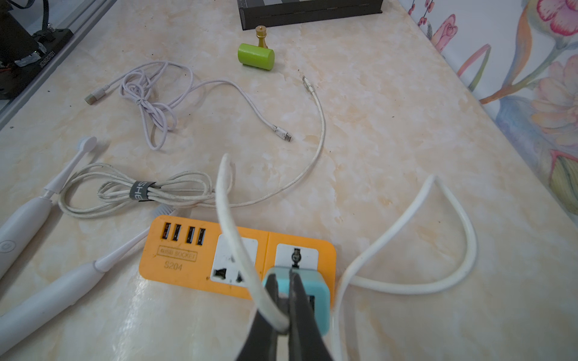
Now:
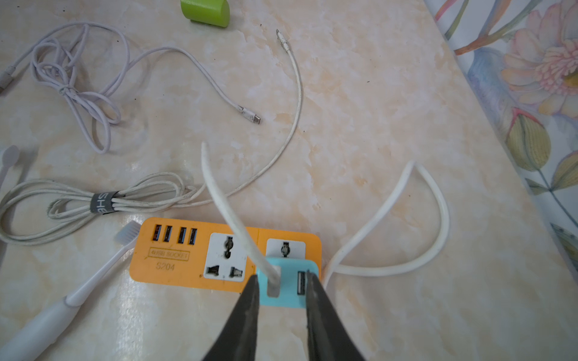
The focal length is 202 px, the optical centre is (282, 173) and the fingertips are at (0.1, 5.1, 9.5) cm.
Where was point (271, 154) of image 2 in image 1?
[298, 167]
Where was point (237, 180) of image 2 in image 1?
[264, 186]
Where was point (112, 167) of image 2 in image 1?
[160, 162]
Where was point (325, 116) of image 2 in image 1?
[351, 141]
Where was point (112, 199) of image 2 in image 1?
[148, 187]
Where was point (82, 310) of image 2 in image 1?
[105, 279]
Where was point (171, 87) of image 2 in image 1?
[220, 108]
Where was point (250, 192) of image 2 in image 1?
[274, 197]
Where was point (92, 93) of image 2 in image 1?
[161, 104]
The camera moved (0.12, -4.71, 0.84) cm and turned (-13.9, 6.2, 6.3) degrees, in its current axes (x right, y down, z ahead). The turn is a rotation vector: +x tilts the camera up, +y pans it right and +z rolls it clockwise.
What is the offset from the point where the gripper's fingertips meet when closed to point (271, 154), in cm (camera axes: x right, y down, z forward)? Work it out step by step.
Match in image 1: (298, 167)
Lens distortion: small
Without the rotation = (298, 167) rotated by (13.9, -6.2, -6.3) degrees = (273, 116)
Shift in y = 116 − 154 = -38 px
Pixels from centre = 116 − 173 = -57 px
Depth = (focal length × move down − pixels from centre × move ahead) / shift = (202 × (-4.71) − (-57) × 0.84) / (-38) = (-951.42 − (-47.88)) / (-38) = -903.54 / (-38) = 23.8 cm
Right of the camera ≈ -1.2 cm
Down from the camera ≈ -2.1 cm
Offset = (right, down, depth) − fingertips = (-1.2, -2.1, 23.8) − (0.1, 5.1, 9.5) = (-1.3, -7.2, 14.3) cm
If I closed now, would that point be between the fingertips? no
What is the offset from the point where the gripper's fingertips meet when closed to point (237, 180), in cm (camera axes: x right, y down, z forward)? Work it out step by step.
Match in image 1: (264, 186)
Lens distortion: small
Without the rotation = (264, 186) rotated by (13.9, -6.2, -6.3) degrees = (240, 140)
Shift in y = 140 − 180 = -40 px
Pixels from centre = 140 − 173 = -33 px
Depth = (focal length × move down − pixels from centre × move ahead) / shift = (202 × (-4.71) − (-33) × 0.84) / (-40) = (-951.42 − (-27.72)) / (-40) = -923.7 / (-40) = 23.1 cm
Right of the camera = (x − centre x) × depth / focal length = (237 − 282) × 23.1 / 202 = -5.1 cm
Down from the camera = (y − centre y) × depth / focal length = (180 − 173) × 23.1 / 202 = 0.8 cm
Offset = (right, down, depth) − fingertips = (-5.1, 0.8, 23.1) − (0.1, 5.1, 9.5) = (-5.2, -4.3, 13.6) cm
If I closed now, would that point be between the fingertips? no
